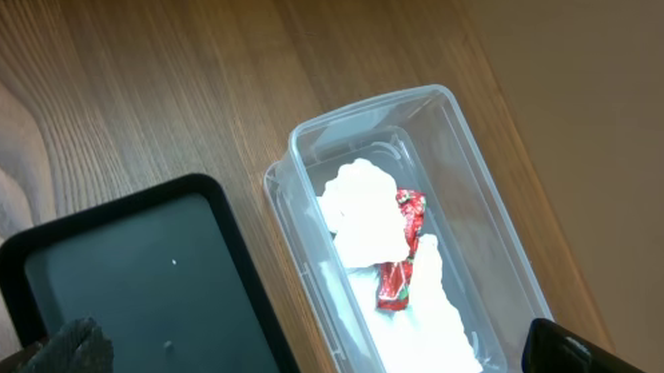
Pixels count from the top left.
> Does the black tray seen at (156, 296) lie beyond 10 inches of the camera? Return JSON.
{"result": true}
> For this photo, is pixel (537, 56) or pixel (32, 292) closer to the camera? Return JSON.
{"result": "pixel (32, 292)"}
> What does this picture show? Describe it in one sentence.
A clear plastic container holding crumpled white material and a shiny red wrapper sits on a wood-grain surface next to a dark tray, with parts of a black gripper at the bottom edge.
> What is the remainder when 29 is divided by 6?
The remainder is 5.
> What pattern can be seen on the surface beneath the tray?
Wood grain
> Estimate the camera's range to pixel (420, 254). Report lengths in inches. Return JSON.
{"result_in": 18.9}
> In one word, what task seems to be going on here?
Tidying
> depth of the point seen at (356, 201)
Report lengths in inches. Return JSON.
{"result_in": 18.1}
